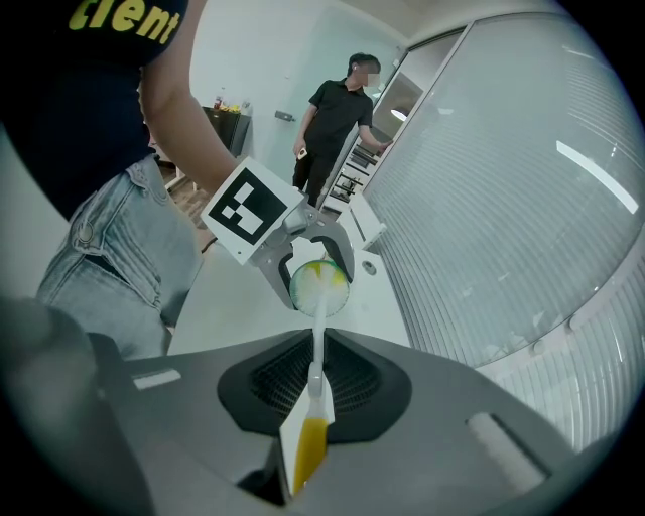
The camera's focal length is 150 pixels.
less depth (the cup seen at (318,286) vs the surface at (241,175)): surface at (241,175)
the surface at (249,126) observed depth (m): 1.316
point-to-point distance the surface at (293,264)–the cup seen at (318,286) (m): 0.259
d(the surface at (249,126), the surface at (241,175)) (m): 1.969
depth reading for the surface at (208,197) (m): 1.441
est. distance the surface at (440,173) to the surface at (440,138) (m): 0.201
